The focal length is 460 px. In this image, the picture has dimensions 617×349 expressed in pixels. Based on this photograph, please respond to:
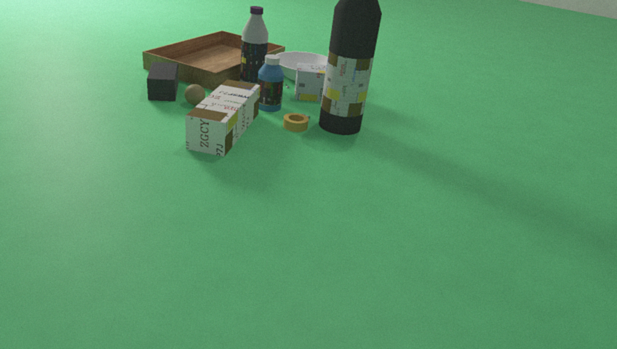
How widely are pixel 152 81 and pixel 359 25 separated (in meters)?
0.435

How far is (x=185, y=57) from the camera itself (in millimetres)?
1227

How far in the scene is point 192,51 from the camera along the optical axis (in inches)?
49.58

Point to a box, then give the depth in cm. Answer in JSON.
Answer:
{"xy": [222, 118], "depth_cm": 77.4}

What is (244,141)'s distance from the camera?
85.0cm

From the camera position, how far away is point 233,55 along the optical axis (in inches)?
50.64

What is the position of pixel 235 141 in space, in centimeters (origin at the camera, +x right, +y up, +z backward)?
(-13.3, 6.0, -83.7)

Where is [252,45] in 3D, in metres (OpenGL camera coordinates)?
(-0.125, 0.290, -1.035)

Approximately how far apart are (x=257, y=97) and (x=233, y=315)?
1.757ft

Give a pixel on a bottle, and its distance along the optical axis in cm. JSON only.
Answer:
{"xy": [271, 84], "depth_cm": 95.0}

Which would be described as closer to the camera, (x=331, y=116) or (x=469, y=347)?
(x=469, y=347)

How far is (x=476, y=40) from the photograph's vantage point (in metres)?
1.838

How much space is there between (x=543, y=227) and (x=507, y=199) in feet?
0.262

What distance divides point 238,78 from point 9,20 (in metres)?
0.765

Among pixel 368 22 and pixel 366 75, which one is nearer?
pixel 368 22

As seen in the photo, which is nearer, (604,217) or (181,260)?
(181,260)

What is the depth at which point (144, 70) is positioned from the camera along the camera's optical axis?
3.642 feet

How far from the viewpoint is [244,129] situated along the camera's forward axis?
0.878 meters

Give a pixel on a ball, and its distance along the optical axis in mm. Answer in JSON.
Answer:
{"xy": [194, 94], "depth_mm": 940}

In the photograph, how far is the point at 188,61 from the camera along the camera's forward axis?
1.199 m
